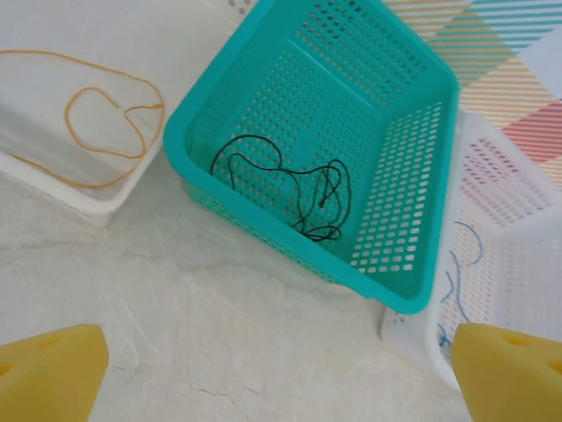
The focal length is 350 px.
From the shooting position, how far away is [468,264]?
1.638 ft

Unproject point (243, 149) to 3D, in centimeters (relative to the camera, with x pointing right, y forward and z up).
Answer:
(-3.5, 37.7, 6.9)

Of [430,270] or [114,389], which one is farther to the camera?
[430,270]

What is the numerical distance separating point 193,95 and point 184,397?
9.46 inches

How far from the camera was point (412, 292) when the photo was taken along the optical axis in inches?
12.01

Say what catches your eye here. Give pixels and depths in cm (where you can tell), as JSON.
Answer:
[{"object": "white tray", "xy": [53, 36], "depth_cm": 31.7}, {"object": "teal basket", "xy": [399, 202], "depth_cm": 38.9}, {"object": "black cable", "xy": [299, 199]}]

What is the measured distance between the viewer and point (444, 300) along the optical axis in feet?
1.473

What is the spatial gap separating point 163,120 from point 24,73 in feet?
0.395

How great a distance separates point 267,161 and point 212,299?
0.162 metres

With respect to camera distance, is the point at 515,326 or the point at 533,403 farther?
the point at 515,326

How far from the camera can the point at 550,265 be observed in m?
0.596

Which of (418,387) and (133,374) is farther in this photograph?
(418,387)

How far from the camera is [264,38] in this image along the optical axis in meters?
0.363

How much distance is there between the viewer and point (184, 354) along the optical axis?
29.2cm

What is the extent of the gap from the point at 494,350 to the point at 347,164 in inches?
15.14

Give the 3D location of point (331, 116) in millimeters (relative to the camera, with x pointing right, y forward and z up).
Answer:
(74, 461, 128)

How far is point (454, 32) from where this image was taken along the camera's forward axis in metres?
0.429

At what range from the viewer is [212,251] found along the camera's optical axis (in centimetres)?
33.1
